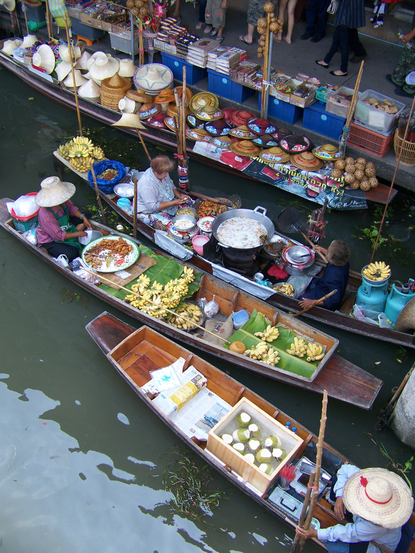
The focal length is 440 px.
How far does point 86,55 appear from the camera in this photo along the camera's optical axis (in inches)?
379

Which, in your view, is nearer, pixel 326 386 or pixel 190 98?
pixel 326 386

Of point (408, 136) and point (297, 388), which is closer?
point (297, 388)

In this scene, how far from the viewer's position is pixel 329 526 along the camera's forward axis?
424 centimetres

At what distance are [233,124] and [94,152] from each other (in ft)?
8.91

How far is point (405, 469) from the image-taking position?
16.1ft

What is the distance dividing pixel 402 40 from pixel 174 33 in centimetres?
444

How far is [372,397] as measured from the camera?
16.3ft

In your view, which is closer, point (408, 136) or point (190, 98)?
point (408, 136)

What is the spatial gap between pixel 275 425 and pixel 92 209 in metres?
5.05

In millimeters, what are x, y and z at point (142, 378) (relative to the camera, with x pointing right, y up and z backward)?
(-795, -1248, -5441)

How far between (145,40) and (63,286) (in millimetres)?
5891

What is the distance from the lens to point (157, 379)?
525 centimetres

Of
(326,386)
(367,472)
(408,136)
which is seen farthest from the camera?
(408,136)

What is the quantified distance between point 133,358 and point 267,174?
423 centimetres

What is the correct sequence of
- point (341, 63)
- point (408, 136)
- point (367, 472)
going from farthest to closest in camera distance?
point (341, 63) > point (408, 136) > point (367, 472)

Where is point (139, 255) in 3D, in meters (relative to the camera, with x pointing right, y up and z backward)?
(-1.00, 0.30, -6.50)

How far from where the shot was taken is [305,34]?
32.7 feet

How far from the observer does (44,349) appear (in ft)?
19.9

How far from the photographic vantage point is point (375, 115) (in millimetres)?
7465

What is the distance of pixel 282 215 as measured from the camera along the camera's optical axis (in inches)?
265

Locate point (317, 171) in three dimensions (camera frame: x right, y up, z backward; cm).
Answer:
(192, 183, -770)

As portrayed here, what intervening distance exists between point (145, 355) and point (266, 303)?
5.55 feet
